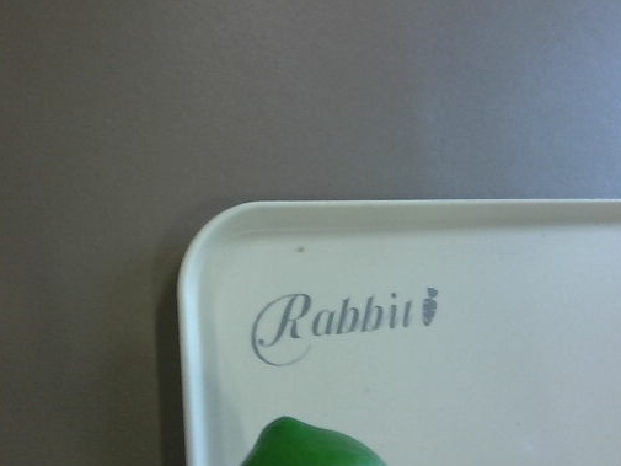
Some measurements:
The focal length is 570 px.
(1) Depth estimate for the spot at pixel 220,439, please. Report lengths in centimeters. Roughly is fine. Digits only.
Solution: 21
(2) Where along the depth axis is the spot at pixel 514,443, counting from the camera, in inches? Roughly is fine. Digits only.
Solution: 10
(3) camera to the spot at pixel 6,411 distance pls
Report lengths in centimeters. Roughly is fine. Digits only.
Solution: 18
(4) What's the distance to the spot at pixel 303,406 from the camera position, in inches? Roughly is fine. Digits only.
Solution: 9
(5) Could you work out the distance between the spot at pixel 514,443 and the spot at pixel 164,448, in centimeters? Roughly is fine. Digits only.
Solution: 16
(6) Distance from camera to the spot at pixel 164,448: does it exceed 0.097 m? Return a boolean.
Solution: True
